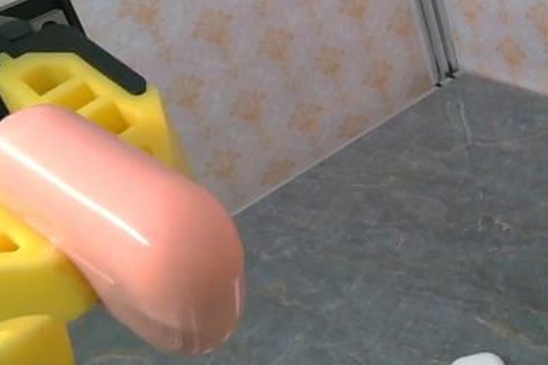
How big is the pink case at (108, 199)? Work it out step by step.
Physical size ≈ 6.1 cm
Edges: (19, 110), (235, 326)
Size in pixels = sqrt((235 - 19)^2 + (326 - 110)^2) = 305 px
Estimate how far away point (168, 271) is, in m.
0.095
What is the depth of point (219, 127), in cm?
78.8
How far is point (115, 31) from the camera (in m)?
0.683
